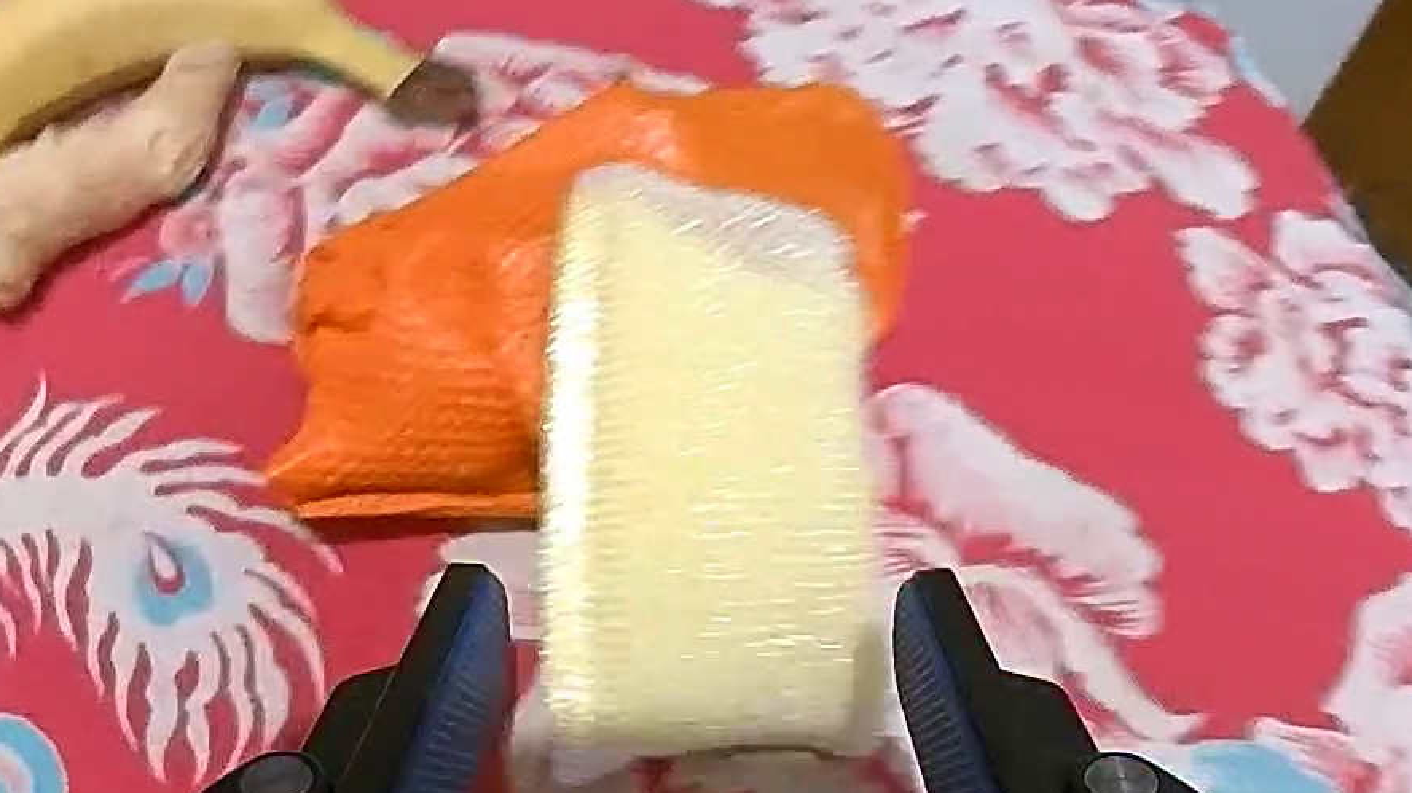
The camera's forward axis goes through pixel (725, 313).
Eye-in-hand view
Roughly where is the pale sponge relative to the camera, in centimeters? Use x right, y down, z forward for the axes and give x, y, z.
(0.0, 2.0, 13.1)
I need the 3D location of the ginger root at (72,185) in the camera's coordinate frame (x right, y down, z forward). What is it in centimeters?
(-13.3, -3.1, 17.3)
